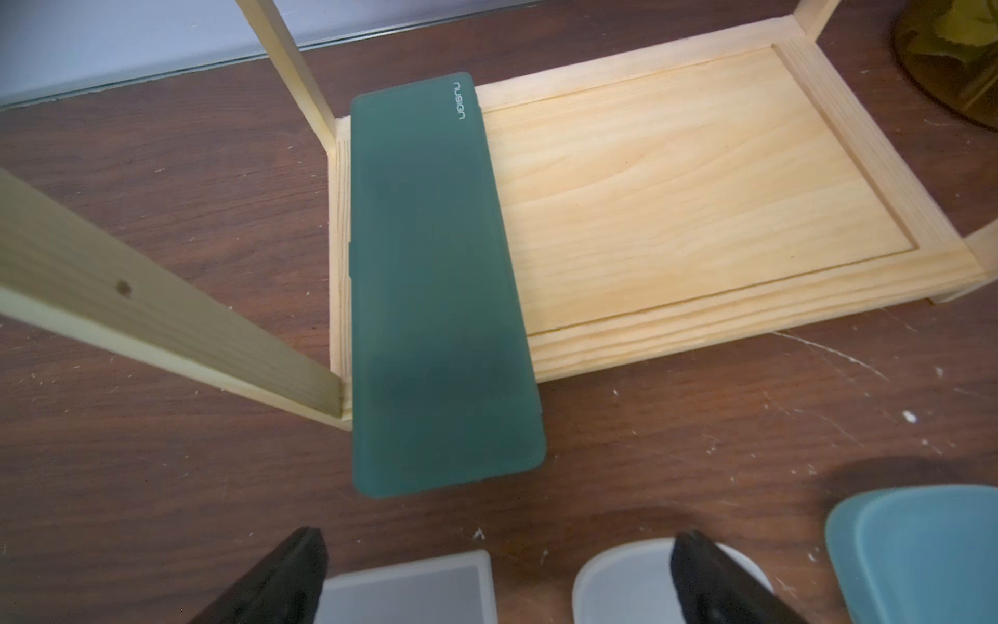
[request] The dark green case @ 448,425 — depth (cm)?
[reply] 13.1 cm
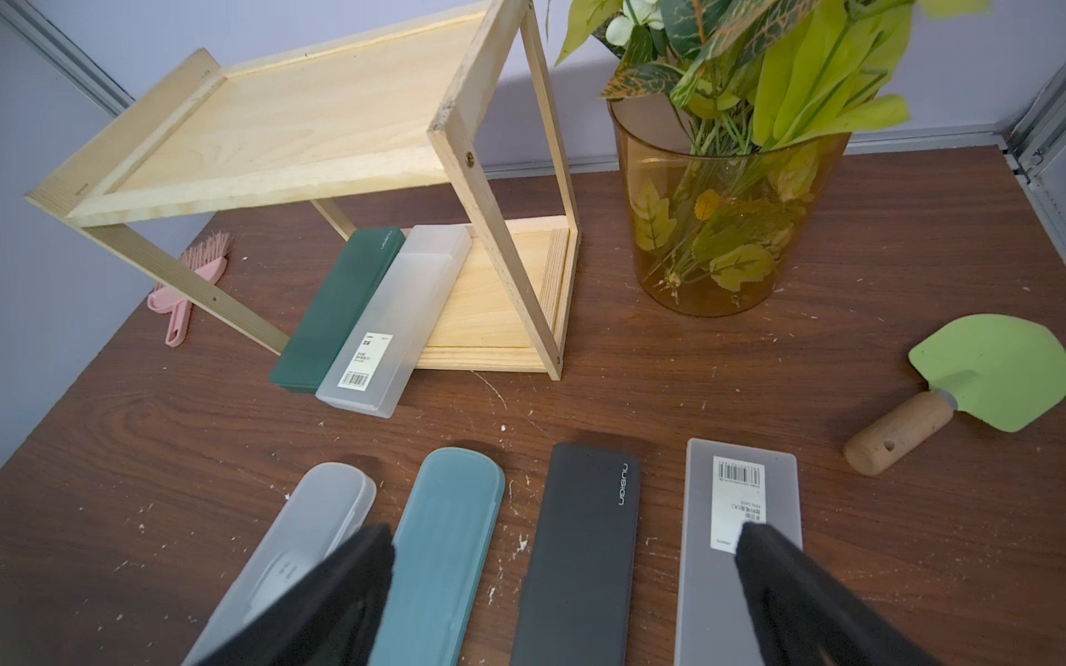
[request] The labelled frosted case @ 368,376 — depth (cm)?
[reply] 35.7 cm
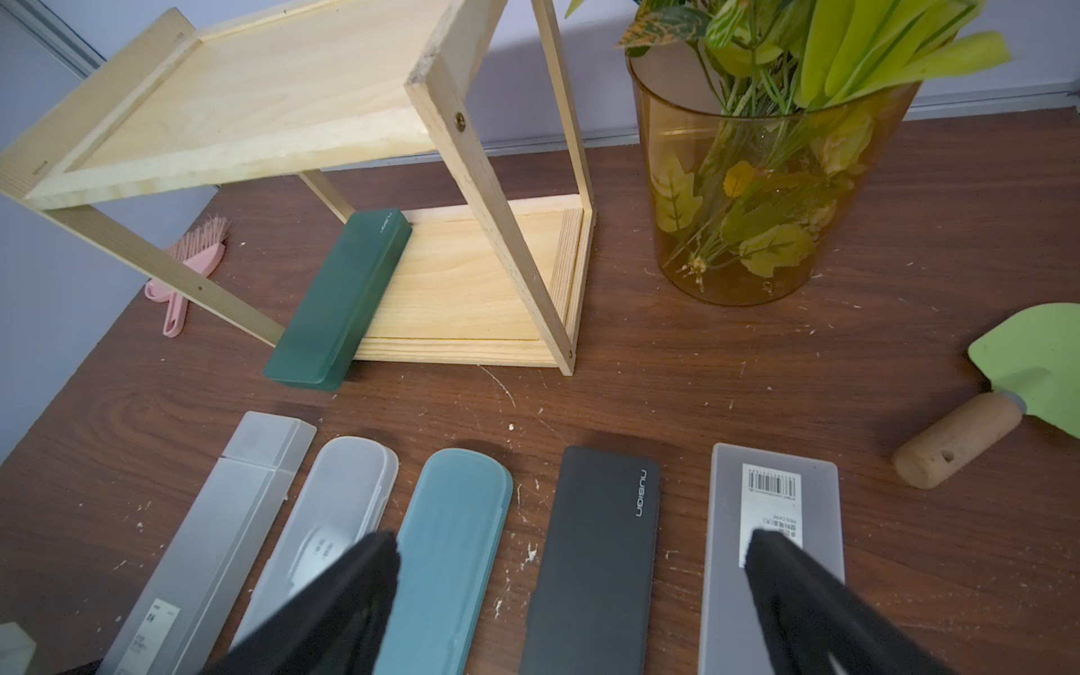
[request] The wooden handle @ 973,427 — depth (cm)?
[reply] 22.0 cm
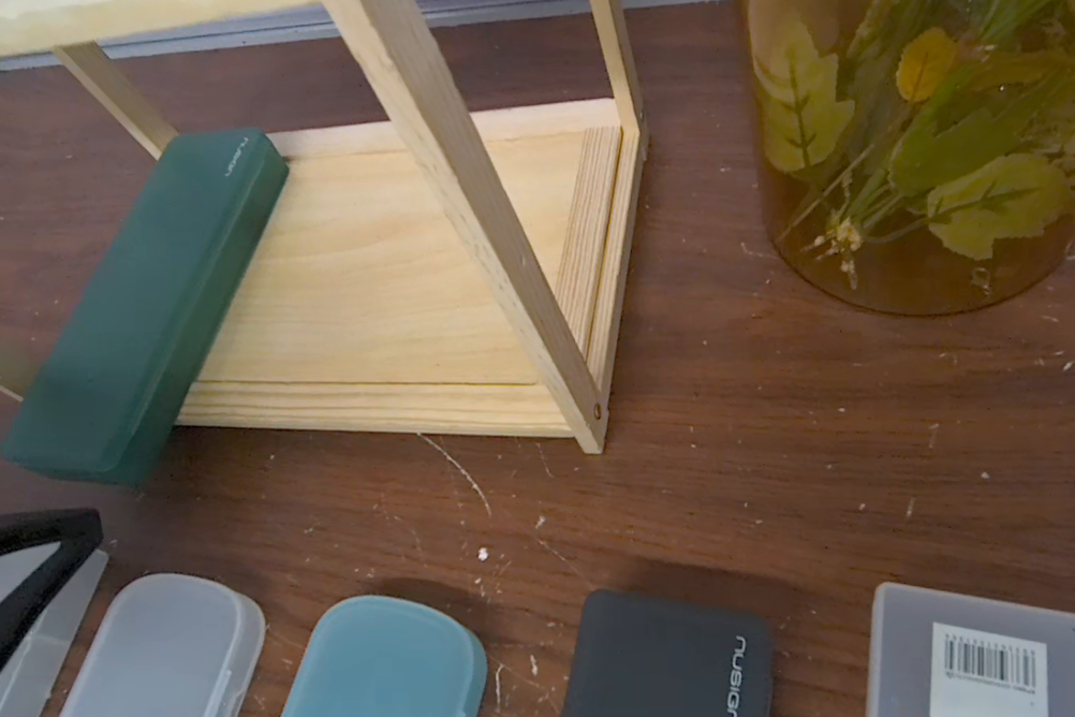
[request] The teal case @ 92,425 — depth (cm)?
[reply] 35.7 cm
